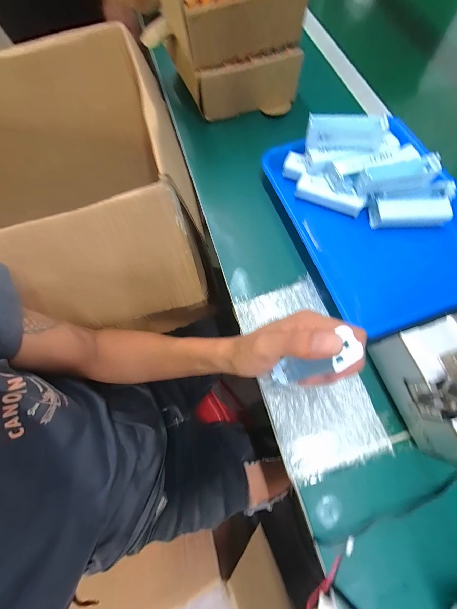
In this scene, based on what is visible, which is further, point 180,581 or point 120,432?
point 180,581

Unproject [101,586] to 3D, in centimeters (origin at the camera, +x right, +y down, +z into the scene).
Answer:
(-24.3, 54.2, 44.4)

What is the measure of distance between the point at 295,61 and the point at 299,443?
58.5cm

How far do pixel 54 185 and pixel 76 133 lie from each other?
143 millimetres

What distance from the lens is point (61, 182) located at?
0.571 m

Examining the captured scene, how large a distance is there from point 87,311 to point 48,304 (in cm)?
4.6

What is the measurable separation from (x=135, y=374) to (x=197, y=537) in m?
0.460

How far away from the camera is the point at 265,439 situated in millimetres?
474

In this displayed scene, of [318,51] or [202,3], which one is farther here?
[318,51]

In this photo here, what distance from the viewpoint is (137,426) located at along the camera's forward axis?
37.8cm

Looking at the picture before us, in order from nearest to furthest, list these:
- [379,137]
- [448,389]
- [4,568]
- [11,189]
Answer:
[4,568] < [448,389] < [379,137] < [11,189]

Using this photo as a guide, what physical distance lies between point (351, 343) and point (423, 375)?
4.05 inches

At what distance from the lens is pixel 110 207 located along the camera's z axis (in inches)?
11.27

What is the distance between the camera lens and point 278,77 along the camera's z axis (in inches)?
16.81

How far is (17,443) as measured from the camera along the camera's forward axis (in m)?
0.211

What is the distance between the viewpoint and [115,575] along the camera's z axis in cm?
46.0

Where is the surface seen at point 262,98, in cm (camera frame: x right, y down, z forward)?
(6.6, -39.1, 46.3)

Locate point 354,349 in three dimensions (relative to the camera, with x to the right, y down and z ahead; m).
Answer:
(0.095, 0.034, 0.177)

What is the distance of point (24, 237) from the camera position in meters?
0.280

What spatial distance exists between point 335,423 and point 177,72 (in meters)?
0.709

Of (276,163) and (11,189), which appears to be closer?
(276,163)

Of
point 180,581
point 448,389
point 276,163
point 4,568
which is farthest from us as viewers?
point 180,581

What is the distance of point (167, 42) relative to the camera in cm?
45.4
